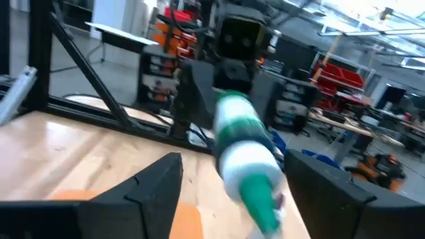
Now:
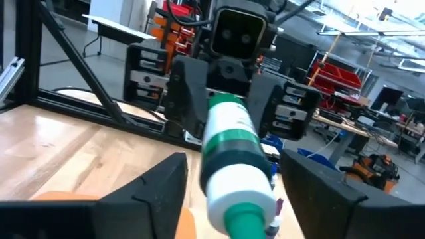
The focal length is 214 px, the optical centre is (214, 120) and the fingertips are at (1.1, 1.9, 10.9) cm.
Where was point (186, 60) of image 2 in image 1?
[194, 63]
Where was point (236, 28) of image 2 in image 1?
[237, 33]
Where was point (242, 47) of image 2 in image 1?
[243, 50]
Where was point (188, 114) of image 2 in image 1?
[197, 111]
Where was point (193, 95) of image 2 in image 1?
[202, 94]
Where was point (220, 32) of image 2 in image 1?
[223, 37]
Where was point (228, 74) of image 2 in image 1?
[232, 75]
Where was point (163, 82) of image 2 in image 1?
[173, 85]
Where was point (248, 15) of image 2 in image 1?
[247, 21]
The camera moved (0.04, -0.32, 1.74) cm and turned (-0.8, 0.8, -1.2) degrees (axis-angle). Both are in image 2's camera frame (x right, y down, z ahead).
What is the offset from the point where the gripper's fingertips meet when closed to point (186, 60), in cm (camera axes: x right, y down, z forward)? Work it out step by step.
Match in image 1: (194, 63)
Lens distortion: small
With the camera's turn undone = (194, 63) rotated by (0.8, -0.8, 1.2) degrees = (192, 59)
Disparity in x = 192 - 186 = 6 px, too small to triangulate
Depth by eye ≈ 17.1 cm
Right of the camera = (x - centre x) · depth / focal length = (186 - 214) · 17.1 / 214 = -2.2 cm
Down from the camera = (y - centre y) · depth / focal length = (60 - 120) · 17.1 / 214 = -4.8 cm
Offset = (right, down, depth) - fingertips = (-2.2, -4.8, 17.1) - (1.1, 1.9, 10.9) = (-3.3, -6.7, 6.2) cm
Between the fingers? no
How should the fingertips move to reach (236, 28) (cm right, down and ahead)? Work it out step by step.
Match in image 1: (237, 33)
Lens distortion: small
With the camera's turn undone = (237, 33) rotated by (0.8, -0.8, 1.2) degrees = (236, 30)
Disparity in y = 30 - 28 = 2 px, too small to triangulate
Depth by eye ≈ 19.4 cm
Right of the camera = (x - centre x) · depth / focal length = (236 - 214) · 19.4 / 214 = 2.0 cm
Down from the camera = (y - centre y) · depth / focal length = (28 - 120) · 19.4 / 214 = -8.3 cm
Offset = (right, down, depth) - fingertips = (2.0, -8.3, 19.4) - (1.1, 1.9, 10.9) = (0.9, -10.2, 8.5) cm
Between the fingers? no
